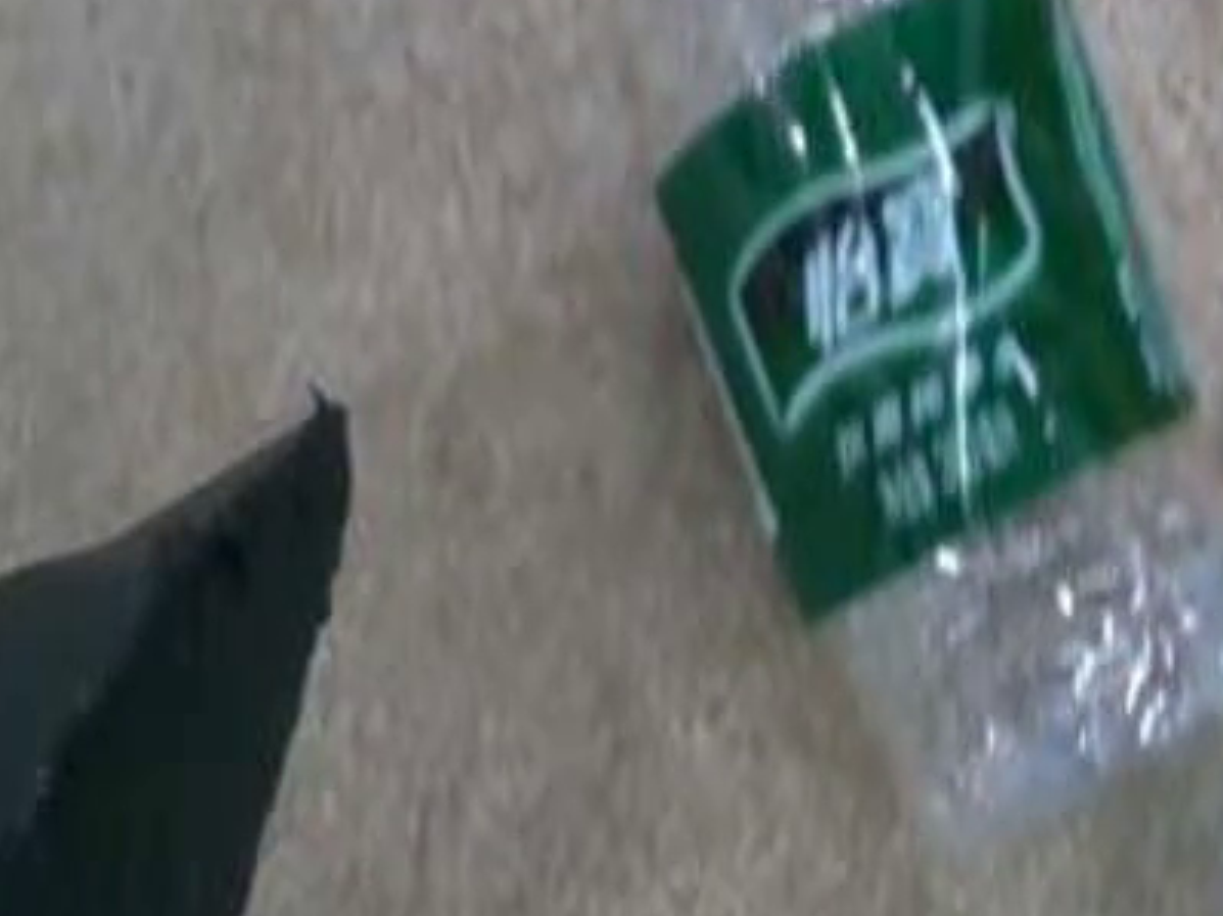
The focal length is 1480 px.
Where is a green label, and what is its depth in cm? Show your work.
Position in the image: (911, 252)
Edge pixels: (713, 358), (1130, 212)
Size in the image = √((1130 − 713)² + (358 − 212)²) = 442 px
Actual size ≈ 6.1 cm
Distance = focal length × actual size ÷ size in the image = 1480 × 6.1 ÷ 442 = 20.4 cm
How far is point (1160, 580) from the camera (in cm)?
22.3
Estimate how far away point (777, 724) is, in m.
0.235
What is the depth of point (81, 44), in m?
0.224
